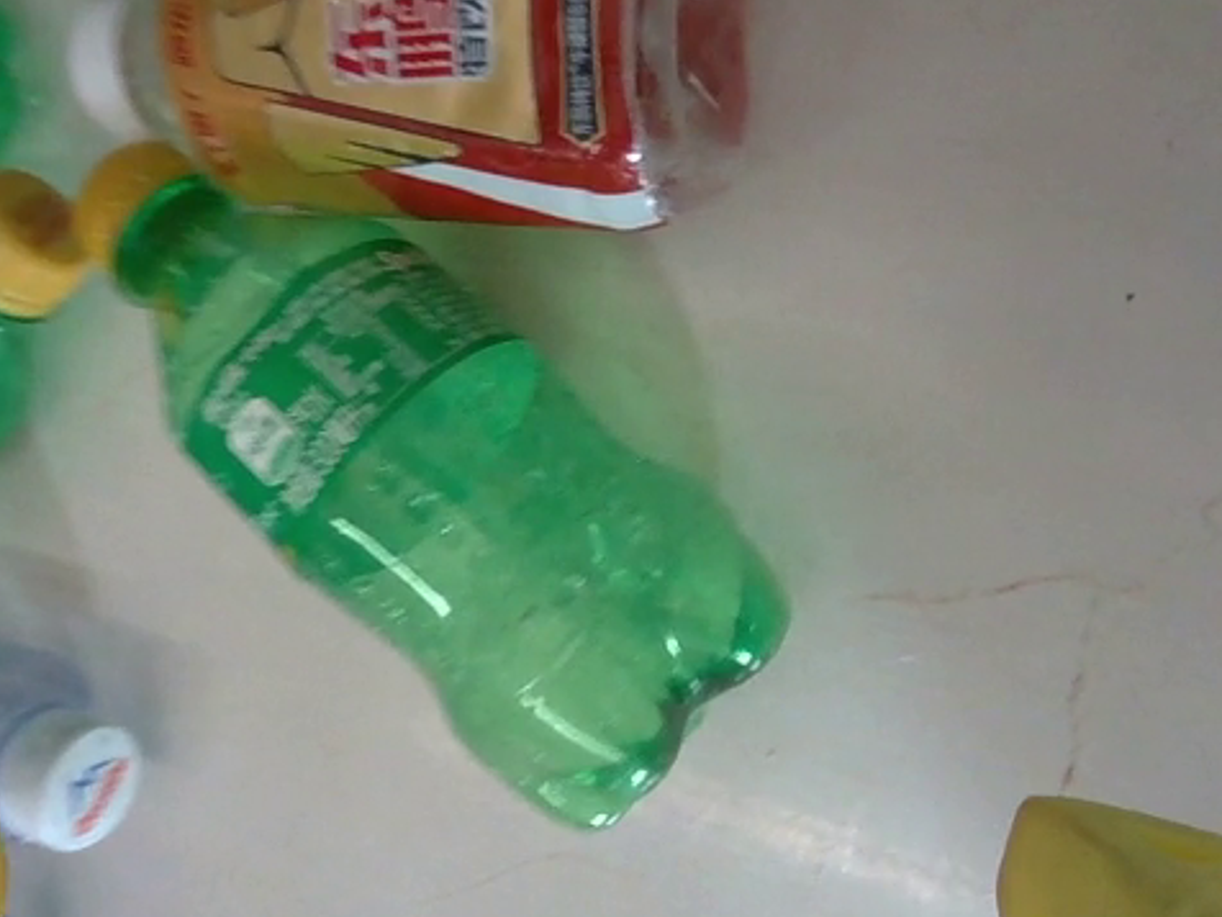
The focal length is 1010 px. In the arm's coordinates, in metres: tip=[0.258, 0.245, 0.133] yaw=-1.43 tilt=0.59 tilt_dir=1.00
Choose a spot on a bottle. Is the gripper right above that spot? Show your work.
Bottle: pixel (576, 592)
Going straight down, the gripper lands at: (705, 662)
Gap right in the image ~ -0.021 m
Gap up in the image ~ 0.010 m
Image right, in the arm's axes = (cos(yaw), sin(yaw)) = (cos(-1.43), sin(-1.43)) = (0.140, -0.990)
Image up, in the arm's axes = (-sin(yaw), cos(yaw)) = (0.990, 0.140)
Move = gap right * image right + gap up * image up = -0.021 * (0.140, -0.990) + 0.010 * (0.990, 0.140) = (0.007, 0.022) m
Goal = tip + move = (0.258, 0.245) + (0.007, 0.022) = (0.265, 0.267) m
Distance to move = sqrt(0.007**2 + 0.022**2) = 0.023 m
Lined up (within 0.02 m)? 0.023 >= 0.02, so no
